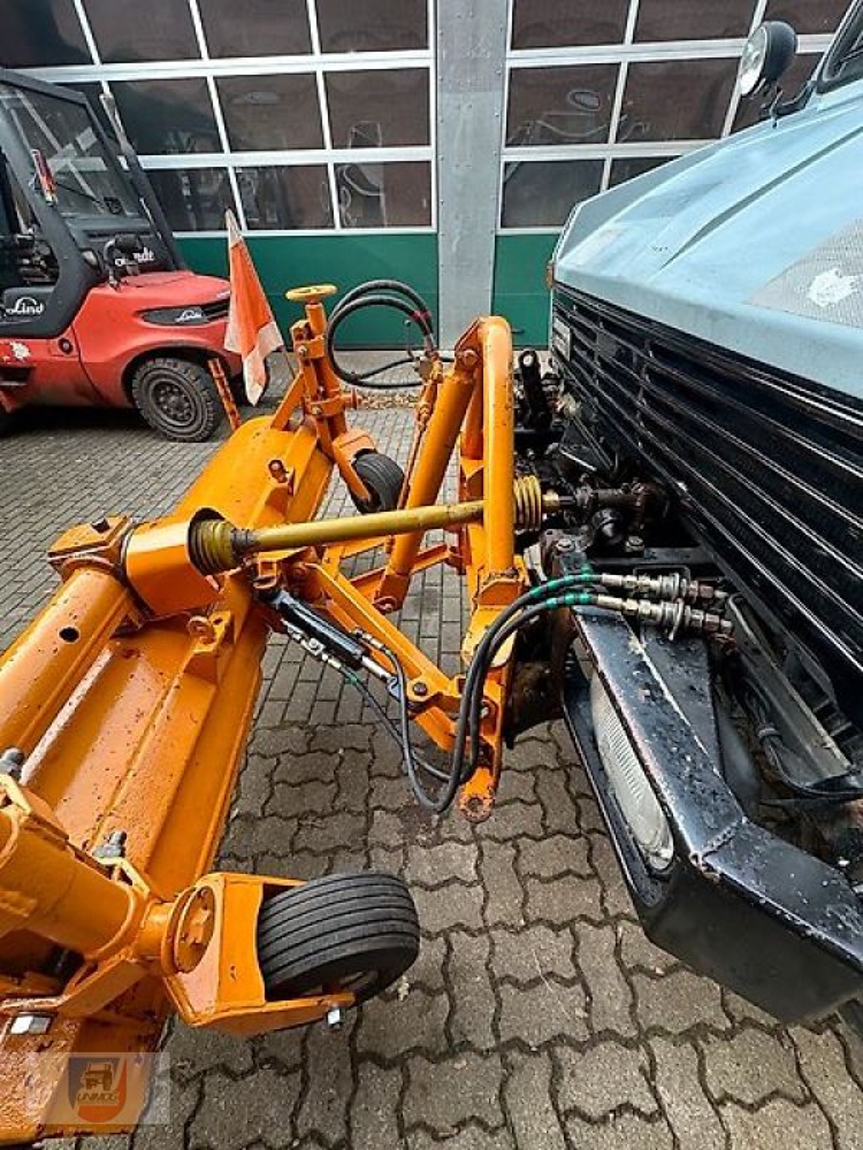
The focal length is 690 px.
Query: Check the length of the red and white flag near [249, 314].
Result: approximately 46 cm
